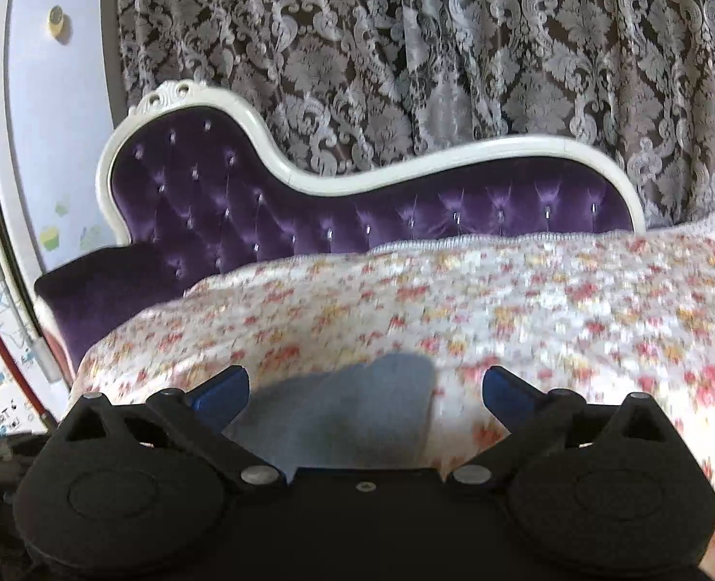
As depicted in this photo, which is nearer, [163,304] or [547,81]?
[547,81]

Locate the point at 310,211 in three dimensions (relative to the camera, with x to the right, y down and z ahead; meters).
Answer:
(-0.104, -0.175, 0.789)

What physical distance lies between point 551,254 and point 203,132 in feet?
2.639

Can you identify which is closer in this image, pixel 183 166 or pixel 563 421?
pixel 563 421

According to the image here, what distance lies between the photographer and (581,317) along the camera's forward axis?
35.7 cm

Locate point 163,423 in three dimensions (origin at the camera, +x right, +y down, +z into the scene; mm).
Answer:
(-46, 31, 72)

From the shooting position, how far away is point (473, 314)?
16.68 inches

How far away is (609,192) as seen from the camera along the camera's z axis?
55.6 cm

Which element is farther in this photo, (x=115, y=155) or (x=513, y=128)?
(x=115, y=155)

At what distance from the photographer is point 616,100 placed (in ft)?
1.651

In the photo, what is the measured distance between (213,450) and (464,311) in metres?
0.404

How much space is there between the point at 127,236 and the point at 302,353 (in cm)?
64.5

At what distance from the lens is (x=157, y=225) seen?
0.779m

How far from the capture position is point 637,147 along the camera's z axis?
1.658 feet

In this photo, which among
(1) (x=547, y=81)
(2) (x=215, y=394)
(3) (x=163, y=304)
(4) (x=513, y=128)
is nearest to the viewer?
(2) (x=215, y=394)

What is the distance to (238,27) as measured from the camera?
0.696 metres

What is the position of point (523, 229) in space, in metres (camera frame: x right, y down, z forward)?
(0.316, -0.117, 0.630)

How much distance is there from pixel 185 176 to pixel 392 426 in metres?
0.784

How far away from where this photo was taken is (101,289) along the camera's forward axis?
638 mm

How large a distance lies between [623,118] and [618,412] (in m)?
0.723

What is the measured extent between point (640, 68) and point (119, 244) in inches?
47.04

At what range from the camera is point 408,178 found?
70.1 centimetres

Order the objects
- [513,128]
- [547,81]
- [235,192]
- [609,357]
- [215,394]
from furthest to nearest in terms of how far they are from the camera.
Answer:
[235,192]
[513,128]
[547,81]
[609,357]
[215,394]
